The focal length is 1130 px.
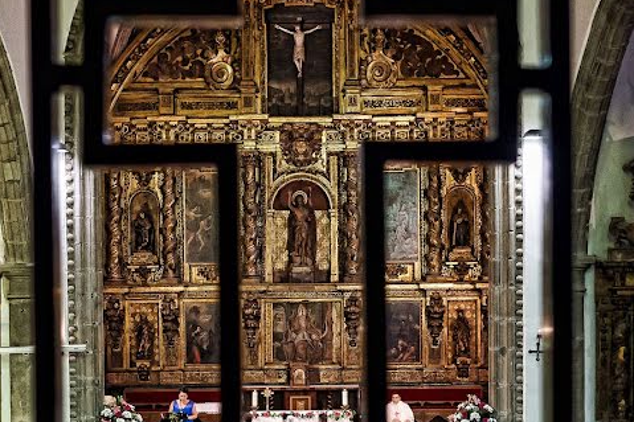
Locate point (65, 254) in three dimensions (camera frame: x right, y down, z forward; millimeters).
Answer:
(-3291, 569, 14703)

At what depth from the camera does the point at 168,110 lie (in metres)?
19.1

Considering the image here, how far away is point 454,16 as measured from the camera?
1461 mm

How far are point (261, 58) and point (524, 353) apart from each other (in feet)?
23.6

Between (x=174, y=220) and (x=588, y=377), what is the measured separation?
7693 millimetres

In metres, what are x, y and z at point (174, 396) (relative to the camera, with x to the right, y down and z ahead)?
(-2.44, 3.16, 19.12)

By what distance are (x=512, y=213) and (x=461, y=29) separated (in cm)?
509

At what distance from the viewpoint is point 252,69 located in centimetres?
1924

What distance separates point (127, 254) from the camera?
763 inches

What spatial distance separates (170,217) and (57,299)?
1811cm

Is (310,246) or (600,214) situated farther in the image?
(310,246)

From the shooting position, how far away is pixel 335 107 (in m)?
19.4

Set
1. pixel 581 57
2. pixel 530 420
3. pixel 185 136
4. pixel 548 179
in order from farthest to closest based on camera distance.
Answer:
pixel 185 136 > pixel 530 420 > pixel 581 57 > pixel 548 179

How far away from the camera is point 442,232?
1947cm

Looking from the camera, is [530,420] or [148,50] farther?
[148,50]

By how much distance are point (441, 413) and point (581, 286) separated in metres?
5.50

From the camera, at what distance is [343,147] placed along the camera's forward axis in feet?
64.1

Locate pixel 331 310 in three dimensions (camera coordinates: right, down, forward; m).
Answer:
(0.25, 1.71, 19.54)

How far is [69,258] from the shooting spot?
574 inches

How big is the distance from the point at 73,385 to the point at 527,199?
648 centimetres

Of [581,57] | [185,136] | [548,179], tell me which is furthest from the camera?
[185,136]

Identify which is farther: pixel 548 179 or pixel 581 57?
pixel 581 57

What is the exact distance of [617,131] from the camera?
15.3 metres
